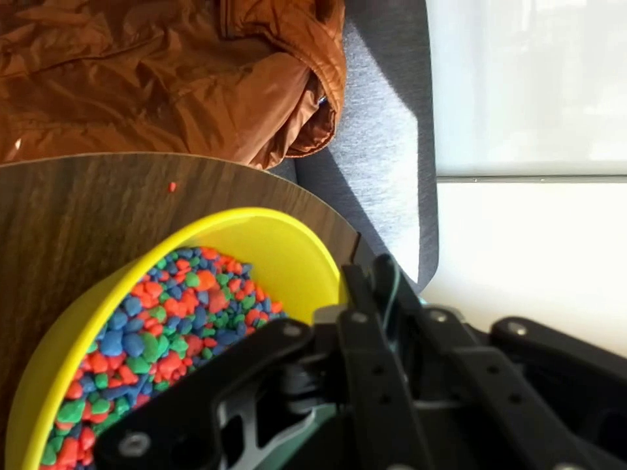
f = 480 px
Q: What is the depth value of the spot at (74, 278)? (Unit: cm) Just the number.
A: 18.1
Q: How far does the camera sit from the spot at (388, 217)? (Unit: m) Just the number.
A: 1.694
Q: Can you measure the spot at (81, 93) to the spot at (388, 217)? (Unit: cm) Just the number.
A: 119.8
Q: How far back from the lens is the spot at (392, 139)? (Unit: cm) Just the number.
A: 156.2
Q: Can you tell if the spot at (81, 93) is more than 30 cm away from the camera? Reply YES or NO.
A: YES
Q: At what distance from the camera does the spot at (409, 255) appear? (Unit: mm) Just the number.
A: 1765
